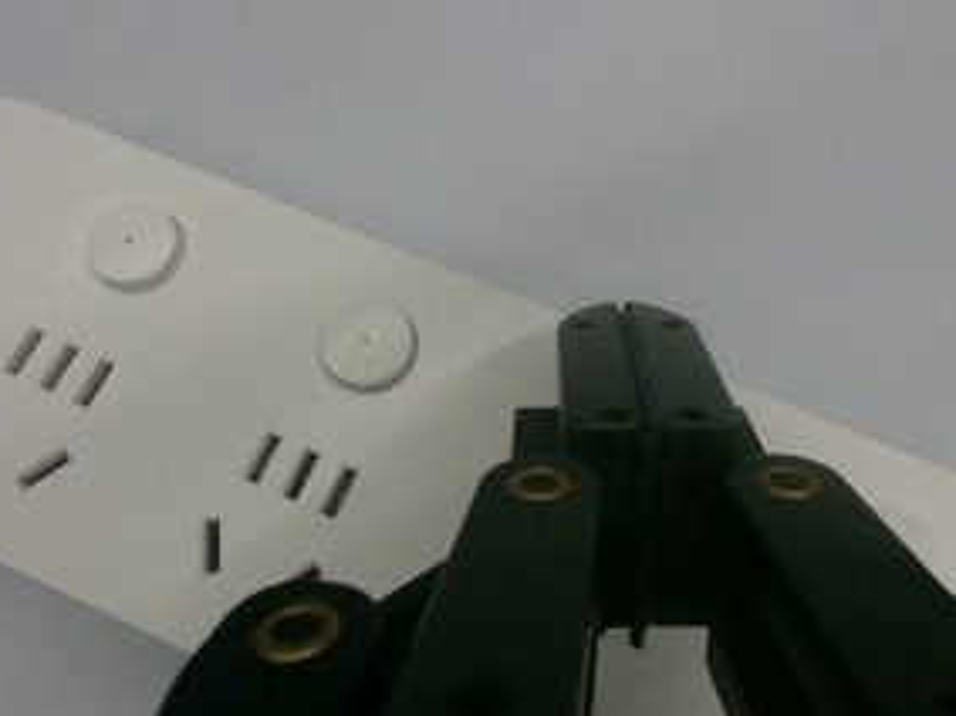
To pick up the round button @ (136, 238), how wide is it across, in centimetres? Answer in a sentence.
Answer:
To grasp the round button @ (136, 238), the gripper must open about 1.5 cm.
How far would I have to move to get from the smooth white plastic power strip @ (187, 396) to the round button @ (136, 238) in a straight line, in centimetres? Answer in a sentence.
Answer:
Between the smooth white plastic power strip @ (187, 396) and the round button @ (136, 238), the distance is 2.9 cm.
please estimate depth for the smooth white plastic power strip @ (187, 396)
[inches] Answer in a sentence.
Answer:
The smooth white plastic power strip @ (187, 396) has a depth from the camera of 4.4 in.
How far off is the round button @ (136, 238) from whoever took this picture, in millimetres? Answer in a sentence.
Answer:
The distance between the lens and the round button @ (136, 238) is 119 mm.
